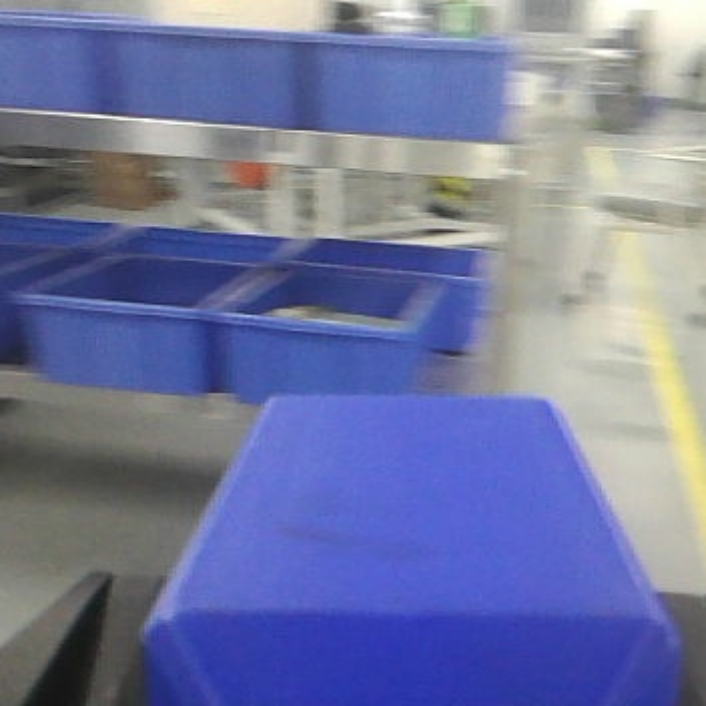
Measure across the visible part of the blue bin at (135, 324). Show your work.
Real span ≈ 36.3 cm
Edges: (25, 317), (211, 329)
Apparent span = √((211 - 25)² + (329 - 317)²) = 186 px
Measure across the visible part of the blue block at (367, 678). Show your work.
Real span ≈ 4.3 cm
Edges: (147, 678), (676, 678)
Apparent span = 676 - 147 = 529 px
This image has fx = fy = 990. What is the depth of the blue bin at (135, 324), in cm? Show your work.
Depth = focal length × real span / apparent span = 990 × 36.3 / 186 = 193.2 cm
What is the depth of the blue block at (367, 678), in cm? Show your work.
Depth = focal length × real span / apparent span = 990 × 4.3 / 529 = 8.0 cm
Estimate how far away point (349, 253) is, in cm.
239.2
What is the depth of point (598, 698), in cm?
7.7
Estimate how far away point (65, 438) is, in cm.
260.6
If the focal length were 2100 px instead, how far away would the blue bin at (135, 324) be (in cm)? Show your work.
Depth = focal length × real span / apparent span = 2100 × 36.3 / 186 = 409.8 cm
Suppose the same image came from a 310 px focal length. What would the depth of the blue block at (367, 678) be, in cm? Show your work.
Depth = focal length × real span / apparent span = 310 × 4.3 / 529 = 2.5 cm
